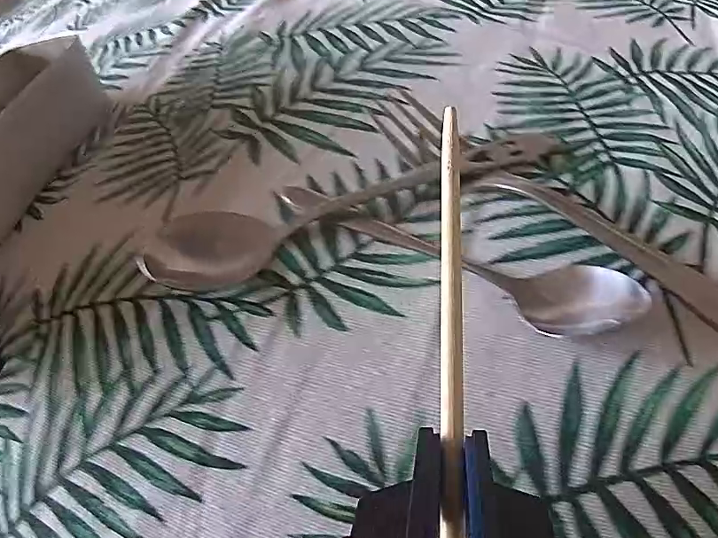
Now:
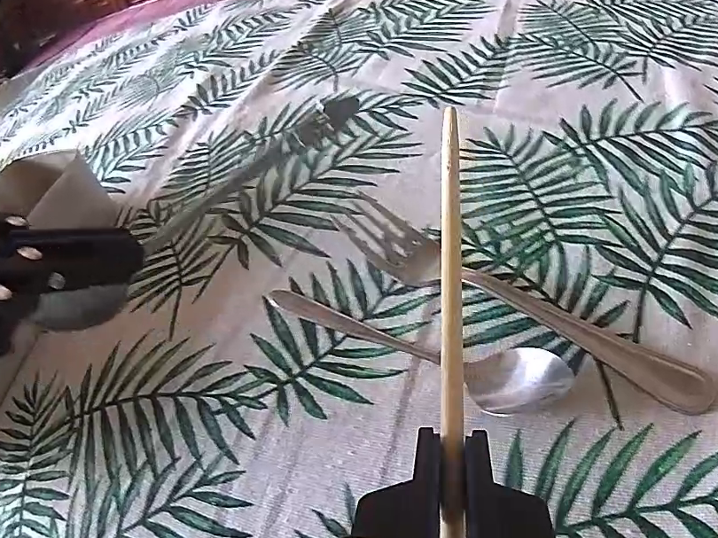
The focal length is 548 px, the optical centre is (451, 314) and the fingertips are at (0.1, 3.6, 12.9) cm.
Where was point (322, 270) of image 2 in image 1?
[346, 169]
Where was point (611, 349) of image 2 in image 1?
[677, 278]
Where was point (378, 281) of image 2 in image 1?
[412, 183]
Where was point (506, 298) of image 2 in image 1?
[563, 212]
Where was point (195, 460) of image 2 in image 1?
[181, 373]
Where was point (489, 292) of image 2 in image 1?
[544, 204]
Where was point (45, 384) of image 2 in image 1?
[12, 285]
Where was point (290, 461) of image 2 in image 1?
[299, 378]
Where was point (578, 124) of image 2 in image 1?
[628, 55]
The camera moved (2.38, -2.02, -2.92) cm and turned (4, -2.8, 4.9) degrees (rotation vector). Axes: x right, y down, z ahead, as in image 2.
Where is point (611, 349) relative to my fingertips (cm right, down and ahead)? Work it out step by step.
Same point in image 1: (677, 278)
Lens distortion: too large to triangulate
Depth by eye ≈ 20.0 cm
Right of the camera ≈ 6.0 cm
Down from the camera ≈ 1.3 cm
From the fingertips = (right, down, depth) - fingertips = (6.0, 1.3, 20.0) - (0.1, 3.6, 12.9) = (5.9, -2.3, 7.1) cm
If I closed now, would that point be between the fingertips? no
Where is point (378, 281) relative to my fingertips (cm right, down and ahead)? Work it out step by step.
Same point in image 1: (412, 183)
Lens distortion: small
With the camera's turn undone = (412, 183) rotated by (-4, 2.8, -4.9) degrees = (430, 226)
Parallax in y = 226 - 281 = -55 px
Pixels from centre = 226 - 314 = -88 px
Depth = (focal length × move down - pixels from centre × move ahead) / parallax = (548 × (-2.02) - (-88) × (-2.92)) / (-55) = (-1106.96 - 256.96) / (-55) = -1363.92 / (-55) = 24.8 cm
Right of the camera = (x - centre x) × depth / focal length = (378 - 451) × 24.8 / 548 = -3.3 cm
Down from the camera = (y - centre y) × depth / focal length = (281 - 314) × 24.8 / 548 = -1.5 cm
From the fingertips = (right, down, depth) - fingertips = (-3.3, -1.5, 24.8) - (0.1, 3.6, 12.9) = (-3.4, -5.1, 11.9) cm
If I closed now, would that point be between the fingertips? no
